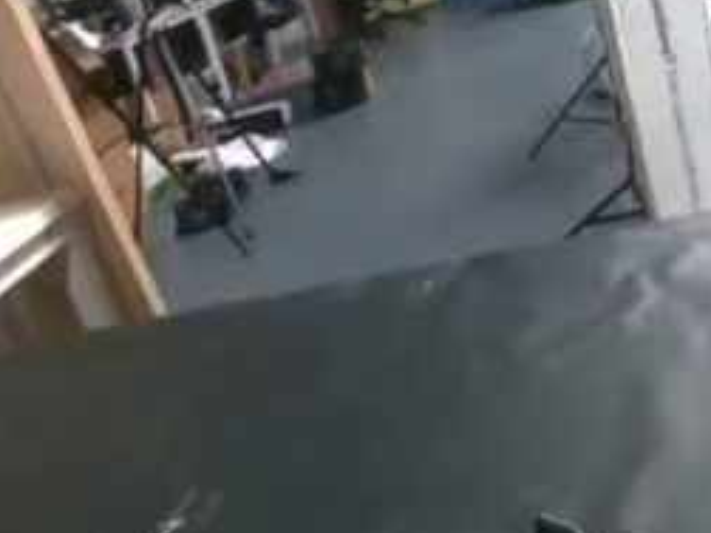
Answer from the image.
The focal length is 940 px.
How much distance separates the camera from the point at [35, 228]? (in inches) 50.5in
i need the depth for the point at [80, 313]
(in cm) 141.1cm
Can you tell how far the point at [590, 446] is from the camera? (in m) 0.401m
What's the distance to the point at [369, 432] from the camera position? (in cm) 46.9cm
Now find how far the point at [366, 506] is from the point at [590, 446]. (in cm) 10.1cm
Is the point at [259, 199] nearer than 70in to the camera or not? no
